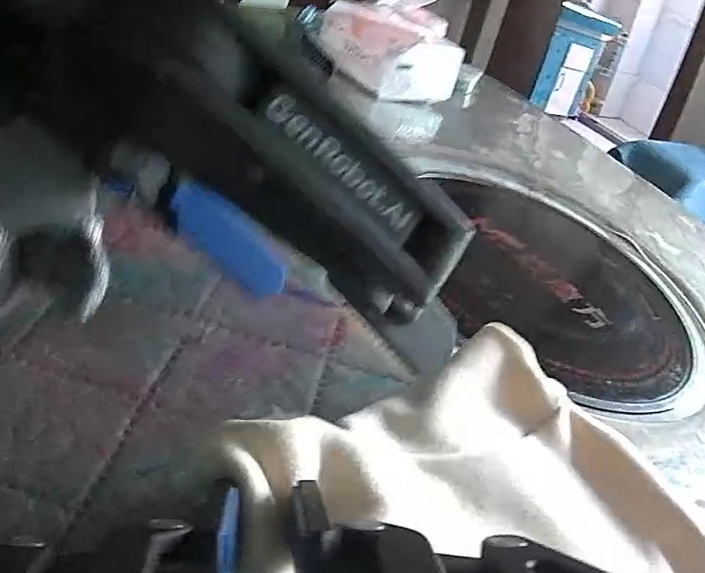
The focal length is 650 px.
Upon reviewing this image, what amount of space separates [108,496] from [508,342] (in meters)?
0.151

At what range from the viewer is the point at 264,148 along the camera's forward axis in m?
0.113

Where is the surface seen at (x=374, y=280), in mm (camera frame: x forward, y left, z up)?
(138, -5, 1)

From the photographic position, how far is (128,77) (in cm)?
10.8

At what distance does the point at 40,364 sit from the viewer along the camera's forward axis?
8.15 inches

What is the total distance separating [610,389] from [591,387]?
1.3cm

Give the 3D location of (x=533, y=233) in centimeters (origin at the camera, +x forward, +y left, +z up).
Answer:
(43.2, -12.4, 3.7)

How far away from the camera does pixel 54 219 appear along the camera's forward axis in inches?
5.11

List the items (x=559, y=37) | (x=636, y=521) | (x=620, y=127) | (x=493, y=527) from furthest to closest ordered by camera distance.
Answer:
(x=620, y=127) > (x=559, y=37) > (x=636, y=521) > (x=493, y=527)

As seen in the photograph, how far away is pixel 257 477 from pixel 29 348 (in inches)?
4.63

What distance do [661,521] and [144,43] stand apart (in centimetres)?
21.7

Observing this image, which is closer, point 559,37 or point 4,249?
point 4,249

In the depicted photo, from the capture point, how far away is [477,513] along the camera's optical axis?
186mm

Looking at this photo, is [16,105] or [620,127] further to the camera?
[620,127]

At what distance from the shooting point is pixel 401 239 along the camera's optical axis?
0.432 ft

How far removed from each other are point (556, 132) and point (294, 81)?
632 mm

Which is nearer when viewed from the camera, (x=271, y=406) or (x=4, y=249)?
(x=4, y=249)

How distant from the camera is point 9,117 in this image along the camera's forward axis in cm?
11.7

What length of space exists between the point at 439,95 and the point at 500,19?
85.71 inches

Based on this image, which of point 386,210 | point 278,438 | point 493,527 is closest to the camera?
point 386,210

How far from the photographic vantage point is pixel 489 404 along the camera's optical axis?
0.223m

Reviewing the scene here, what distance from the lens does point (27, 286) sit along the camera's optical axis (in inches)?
5.32

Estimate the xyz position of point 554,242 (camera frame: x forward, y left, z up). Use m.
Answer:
(0.433, -0.140, 0.032)
